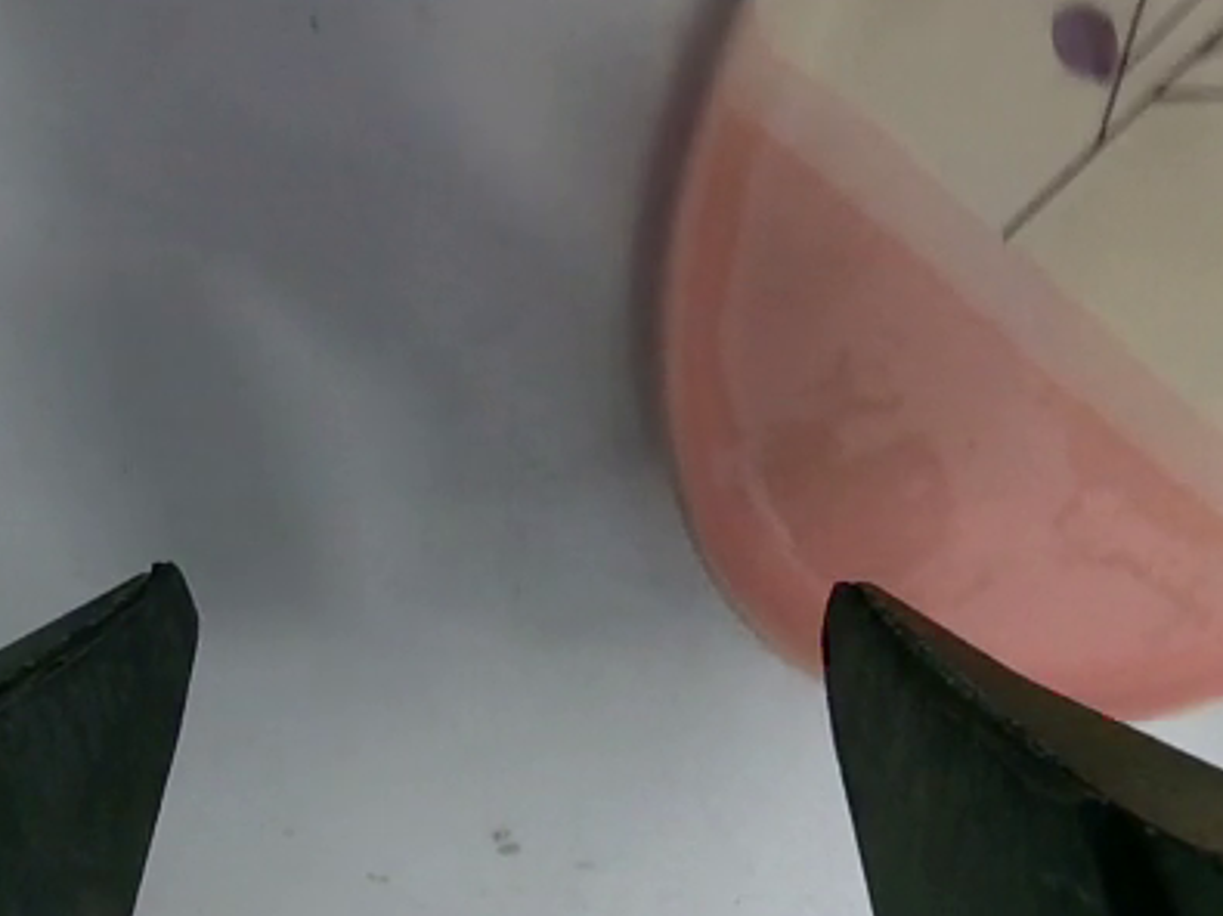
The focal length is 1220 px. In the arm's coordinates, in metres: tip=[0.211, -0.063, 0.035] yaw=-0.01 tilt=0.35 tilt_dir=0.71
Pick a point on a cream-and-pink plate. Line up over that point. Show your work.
Cream-and-pink plate: at (1109, 255)
Going straight down, the gripper lands at: (460, 466)
Gap right in the picture: about 0.095 m
Gap up in the picture: about 0.023 m
Picture right, in the arm's axes = (cos(yaw), sin(yaw)) = (cos(-0.01), sin(-0.01)) = (1.000, -0.010)
Picture up, in the arm's axes = (-sin(yaw), cos(yaw)) = (0.010, 1.000)
Move = gap right * picture right + gap up * picture up = 0.095 * (1.000, -0.010) + 0.023 * (0.010, 1.000) = (0.095, 0.022) m
Target = tip + move = (0.211, -0.063) + (0.095, 0.022) = (0.306, -0.041) m
Length of the move = sqrt(0.095^2 + 0.022^2) = 0.098 m
Lined up before the move (within 0.02 m)? 0.098 >= 0.02, so no
